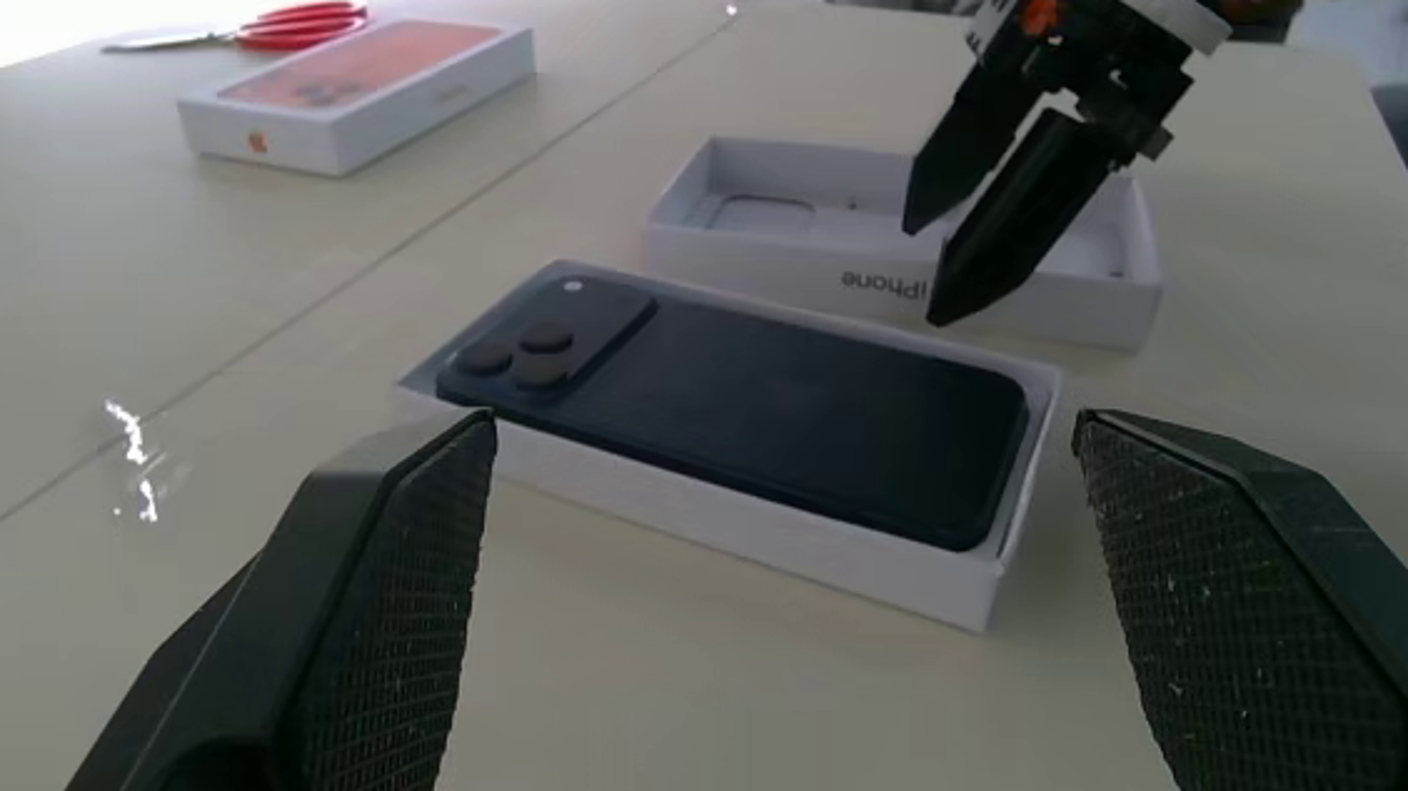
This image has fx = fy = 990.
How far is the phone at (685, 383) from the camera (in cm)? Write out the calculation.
True span ≈ 15.5 cm
Edges: (478, 328), (1009, 471)
Span in the image = √((1009 - 478)² + (471 - 328)²) = 550 px
Distance from the camera = focal length × true span / span in the image = 990 × 15.5 / 550 = 27.9 cm
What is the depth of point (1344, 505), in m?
0.07
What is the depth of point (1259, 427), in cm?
28.8
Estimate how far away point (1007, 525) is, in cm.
22.9
